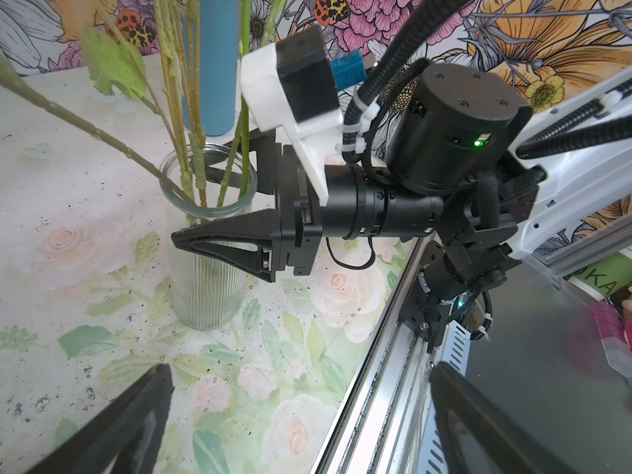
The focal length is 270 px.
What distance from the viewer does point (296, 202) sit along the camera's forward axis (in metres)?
0.174

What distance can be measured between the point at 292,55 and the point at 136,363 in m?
0.315

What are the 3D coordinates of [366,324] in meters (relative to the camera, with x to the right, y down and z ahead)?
(0.074, 0.120, 0.403)

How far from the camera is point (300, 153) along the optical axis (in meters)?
0.148

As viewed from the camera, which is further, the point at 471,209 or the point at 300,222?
the point at 471,209

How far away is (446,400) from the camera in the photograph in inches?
3.55

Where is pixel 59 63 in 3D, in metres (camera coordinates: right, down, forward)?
(-0.497, -0.315, 0.477)

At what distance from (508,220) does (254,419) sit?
0.305 metres

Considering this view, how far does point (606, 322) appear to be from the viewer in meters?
0.584

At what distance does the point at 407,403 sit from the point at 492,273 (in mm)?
202

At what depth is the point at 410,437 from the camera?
1.117 feet

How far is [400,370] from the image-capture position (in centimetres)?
38.4

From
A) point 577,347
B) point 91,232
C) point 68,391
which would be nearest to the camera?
point 68,391

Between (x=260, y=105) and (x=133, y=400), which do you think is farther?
(x=260, y=105)

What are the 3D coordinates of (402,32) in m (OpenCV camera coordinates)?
(0.032, -0.070, 0.097)

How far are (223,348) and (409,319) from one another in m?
0.277

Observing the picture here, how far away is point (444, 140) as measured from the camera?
0.498 ft

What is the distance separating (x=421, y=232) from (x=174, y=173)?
0.634 feet

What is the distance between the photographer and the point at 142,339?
28.9 cm

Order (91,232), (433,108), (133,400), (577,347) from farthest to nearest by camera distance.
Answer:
(577,347) → (91,232) → (433,108) → (133,400)

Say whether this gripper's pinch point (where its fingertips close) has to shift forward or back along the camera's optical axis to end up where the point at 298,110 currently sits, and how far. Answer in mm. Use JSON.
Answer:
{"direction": "forward", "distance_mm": 36}

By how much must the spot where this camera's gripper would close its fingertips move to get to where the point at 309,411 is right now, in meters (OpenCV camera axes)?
(-0.003, 0.140, 0.219)

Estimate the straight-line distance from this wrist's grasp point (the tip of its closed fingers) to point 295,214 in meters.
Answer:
0.097

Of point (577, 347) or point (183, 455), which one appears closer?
point (183, 455)

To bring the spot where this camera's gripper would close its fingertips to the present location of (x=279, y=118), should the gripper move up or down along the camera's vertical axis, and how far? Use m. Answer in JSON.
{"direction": "up", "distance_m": 0.105}

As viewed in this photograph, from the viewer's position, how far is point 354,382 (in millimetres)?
352

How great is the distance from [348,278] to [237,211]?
28.5cm
